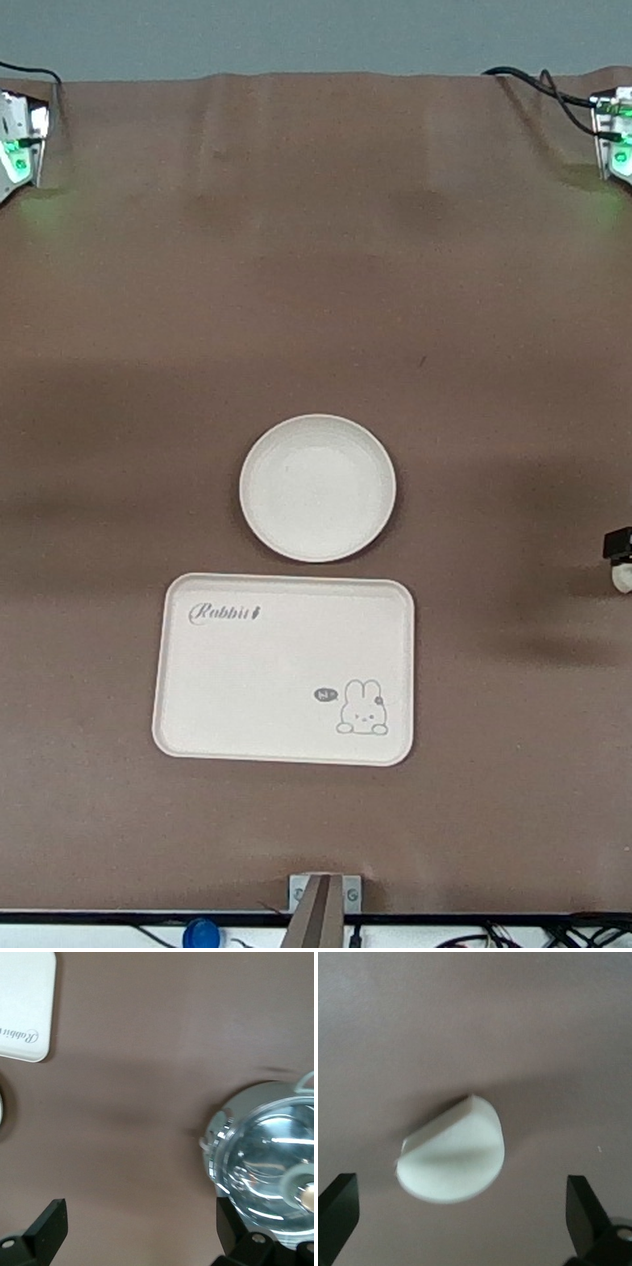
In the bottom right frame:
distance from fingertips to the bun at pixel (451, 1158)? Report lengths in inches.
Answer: 1.6 inches
